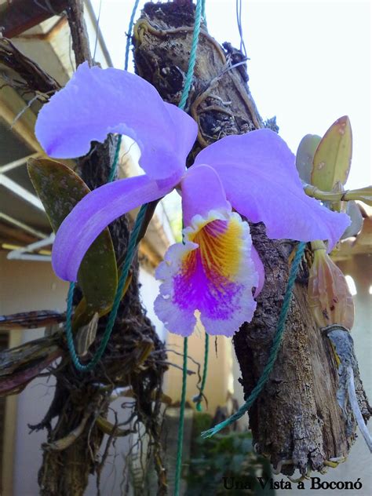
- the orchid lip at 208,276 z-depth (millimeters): 287
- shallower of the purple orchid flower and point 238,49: purple orchid flower
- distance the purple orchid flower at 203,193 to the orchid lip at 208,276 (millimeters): 44
